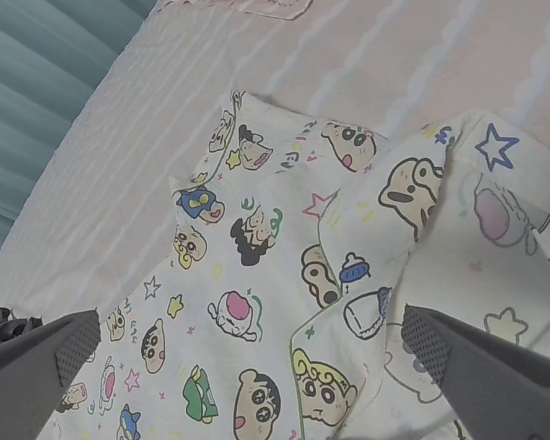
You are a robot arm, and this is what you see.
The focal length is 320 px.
(1) Which lies at a shorter distance from the camera: the spot at pixel (329, 375) or the spot at pixel (531, 193)?
Solution: Should be the spot at pixel (531, 193).
(2) The spot at pixel (142, 279) closer than the spot at pixel (371, 371)?
Solution: no
(3) Hey, which is nearer the camera, the spot at pixel (354, 301) or the spot at pixel (36, 94)?
Solution: The spot at pixel (354, 301), by the look of it.
(4) please estimate depth for the spot at pixel (360, 288)
Solution: 18.5 cm.
(5) Could you tell me how far apart the spot at pixel (360, 288) and the spot at pixel (354, 301) really are?
Solution: Somewhere around 0.8 cm.
